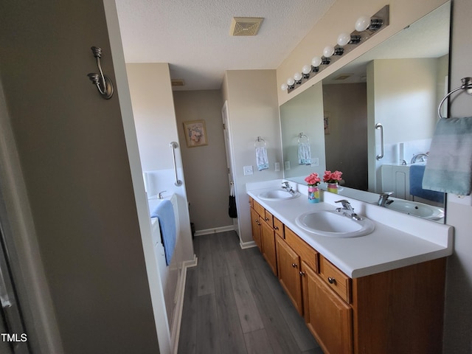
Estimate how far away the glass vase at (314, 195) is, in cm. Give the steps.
Edge pixels: (313, 186), (313, 203)
Physical size ≈ 16.3 cm
Size in pixels = 203 − 186 = 17 px
Focal length ≈ 180 px
Depth = focal length × physical size / size in pixels = 180 × 16.3 / 17 = 172.6 cm
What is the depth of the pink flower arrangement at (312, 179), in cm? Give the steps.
Edge pixels: (306, 184), (319, 176)
Physical size ≈ 13.8 cm
Size in pixels = √((319 − 306)² + (184 − 176)²) = 15 px
Depth = focal length × physical size / size in pixels = 180 × 13.8 / 15 = 165.6 cm
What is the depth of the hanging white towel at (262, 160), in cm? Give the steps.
Edge pixels: (260, 146), (263, 170)
Physical size ≈ 32.3 cm
Size in pixels = √((263 − 260)² + (170 − 146)²) = 24 px
Depth = focal length × physical size / size in pixels = 180 × 32.3 / 24 = 242.2 cm
